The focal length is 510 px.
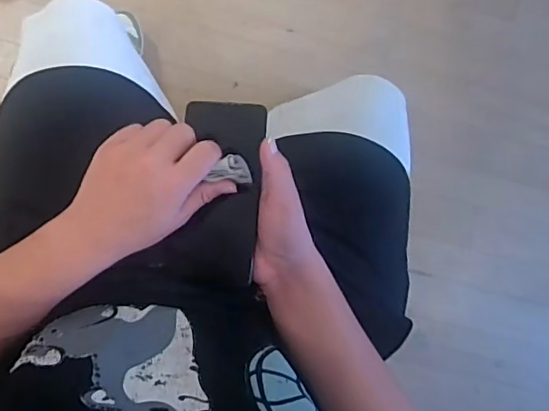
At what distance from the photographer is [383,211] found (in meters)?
0.62

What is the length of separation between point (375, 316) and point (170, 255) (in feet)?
0.80

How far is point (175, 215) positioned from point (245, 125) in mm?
109

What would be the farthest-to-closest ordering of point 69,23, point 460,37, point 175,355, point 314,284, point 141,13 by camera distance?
1. point 460,37
2. point 141,13
3. point 69,23
4. point 314,284
5. point 175,355

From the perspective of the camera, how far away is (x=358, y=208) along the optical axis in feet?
1.98

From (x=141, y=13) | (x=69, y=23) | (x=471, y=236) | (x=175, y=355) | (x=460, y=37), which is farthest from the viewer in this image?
(x=471, y=236)

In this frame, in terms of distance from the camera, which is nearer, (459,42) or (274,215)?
(274,215)

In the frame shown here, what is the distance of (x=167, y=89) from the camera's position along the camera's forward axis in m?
1.27

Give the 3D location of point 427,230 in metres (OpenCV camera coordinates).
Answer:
(0.466, 0.075, 1.624)

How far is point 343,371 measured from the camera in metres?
0.46

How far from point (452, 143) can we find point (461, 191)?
0.14 metres

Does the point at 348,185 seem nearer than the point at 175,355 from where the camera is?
No

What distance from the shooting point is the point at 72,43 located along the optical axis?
0.55 m

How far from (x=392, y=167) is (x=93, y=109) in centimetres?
35.6

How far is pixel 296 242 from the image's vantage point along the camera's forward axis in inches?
17.60

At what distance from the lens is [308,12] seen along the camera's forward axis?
1.36 meters

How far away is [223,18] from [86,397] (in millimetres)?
1099

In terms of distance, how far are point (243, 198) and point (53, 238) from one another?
16.7cm

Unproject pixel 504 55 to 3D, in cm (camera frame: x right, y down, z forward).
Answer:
(56.3, -37.2, 130.3)

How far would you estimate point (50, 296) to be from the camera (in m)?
0.39

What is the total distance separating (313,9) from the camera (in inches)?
53.74

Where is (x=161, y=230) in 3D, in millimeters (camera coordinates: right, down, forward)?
(-93, 20, 413)

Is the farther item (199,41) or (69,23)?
(199,41)
